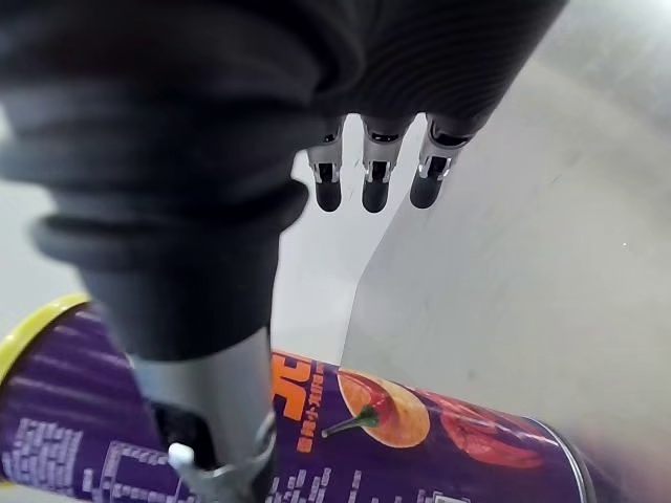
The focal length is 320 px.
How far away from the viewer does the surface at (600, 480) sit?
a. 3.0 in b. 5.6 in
b
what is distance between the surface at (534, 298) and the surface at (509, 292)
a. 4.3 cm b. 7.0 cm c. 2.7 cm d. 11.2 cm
c
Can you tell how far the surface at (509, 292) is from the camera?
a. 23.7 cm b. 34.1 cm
a
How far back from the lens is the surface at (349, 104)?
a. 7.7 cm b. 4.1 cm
a
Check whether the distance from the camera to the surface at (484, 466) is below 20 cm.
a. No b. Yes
b
